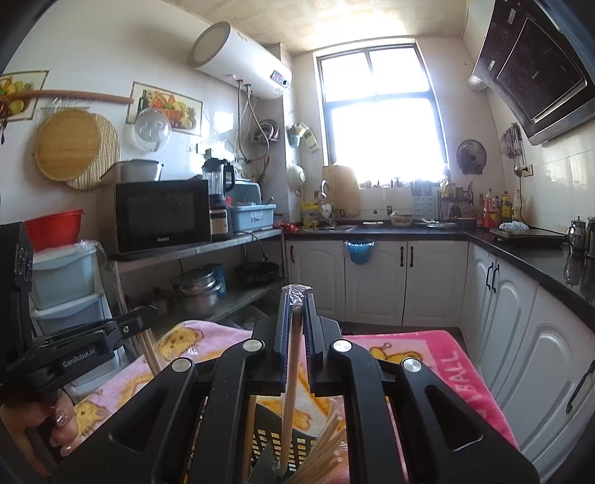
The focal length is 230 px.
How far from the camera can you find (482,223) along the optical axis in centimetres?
125.1

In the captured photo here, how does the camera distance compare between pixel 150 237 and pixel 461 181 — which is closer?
pixel 150 237

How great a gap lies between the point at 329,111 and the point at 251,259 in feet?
5.330

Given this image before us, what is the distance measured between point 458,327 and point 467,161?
129.5cm

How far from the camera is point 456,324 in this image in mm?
1178

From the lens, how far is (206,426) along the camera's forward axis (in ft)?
0.132

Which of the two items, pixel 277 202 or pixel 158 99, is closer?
pixel 158 99

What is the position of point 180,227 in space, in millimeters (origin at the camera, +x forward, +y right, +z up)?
(802, -441, 66)

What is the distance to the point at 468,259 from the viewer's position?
1.098 metres

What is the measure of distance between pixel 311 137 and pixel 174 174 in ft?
4.313

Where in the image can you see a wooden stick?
(291,373)

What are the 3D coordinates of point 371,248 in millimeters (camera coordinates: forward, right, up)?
(1316, 455, -22)

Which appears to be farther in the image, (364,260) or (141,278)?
(364,260)

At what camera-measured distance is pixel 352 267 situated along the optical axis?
1.454 meters

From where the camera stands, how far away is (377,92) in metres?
1.762

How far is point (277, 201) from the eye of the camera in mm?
1911

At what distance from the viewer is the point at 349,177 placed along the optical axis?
1.924 meters

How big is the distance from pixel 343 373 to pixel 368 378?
1.0cm
